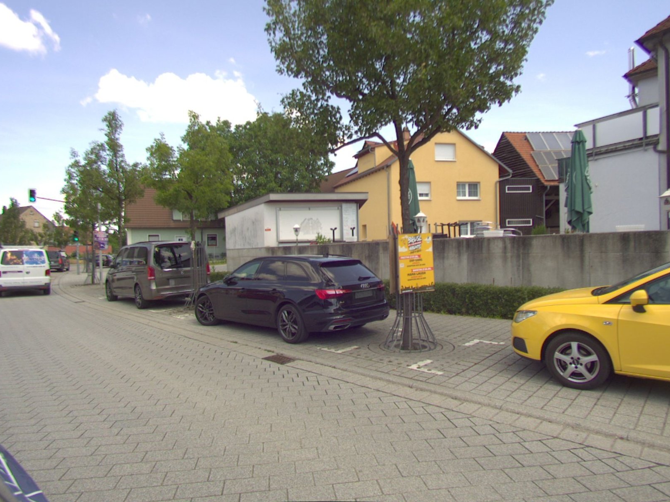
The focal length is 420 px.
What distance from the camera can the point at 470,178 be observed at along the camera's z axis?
1204 inches

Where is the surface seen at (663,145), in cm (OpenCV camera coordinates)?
(987, -307, 1263)

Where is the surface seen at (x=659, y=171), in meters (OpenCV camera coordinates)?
(9.85, -2.34, 12.77)

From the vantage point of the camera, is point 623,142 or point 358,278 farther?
point 623,142

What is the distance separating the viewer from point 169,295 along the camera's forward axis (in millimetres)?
11560

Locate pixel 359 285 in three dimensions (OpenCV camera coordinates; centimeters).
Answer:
(40, 54, 671)

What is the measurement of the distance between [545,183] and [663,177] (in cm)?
1943

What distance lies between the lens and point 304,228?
15772 mm

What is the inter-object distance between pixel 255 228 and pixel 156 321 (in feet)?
22.0

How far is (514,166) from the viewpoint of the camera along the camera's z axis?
111 feet

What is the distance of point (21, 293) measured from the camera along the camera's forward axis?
15809mm

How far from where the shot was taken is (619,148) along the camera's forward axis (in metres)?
13.7

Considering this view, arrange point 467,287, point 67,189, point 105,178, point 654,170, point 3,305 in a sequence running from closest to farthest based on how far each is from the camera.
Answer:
point 467,287 < point 654,170 < point 3,305 < point 105,178 < point 67,189

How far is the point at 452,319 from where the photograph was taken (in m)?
8.65

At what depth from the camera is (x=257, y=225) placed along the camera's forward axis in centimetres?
1588

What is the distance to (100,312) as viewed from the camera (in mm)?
12178

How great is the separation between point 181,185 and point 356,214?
23.8 feet

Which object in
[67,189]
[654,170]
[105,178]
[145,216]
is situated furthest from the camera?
[145,216]

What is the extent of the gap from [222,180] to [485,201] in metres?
24.2

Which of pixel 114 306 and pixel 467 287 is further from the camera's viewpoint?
pixel 114 306

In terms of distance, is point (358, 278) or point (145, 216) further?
point (145, 216)

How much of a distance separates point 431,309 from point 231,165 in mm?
6747

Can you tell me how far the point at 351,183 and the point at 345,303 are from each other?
30311 millimetres
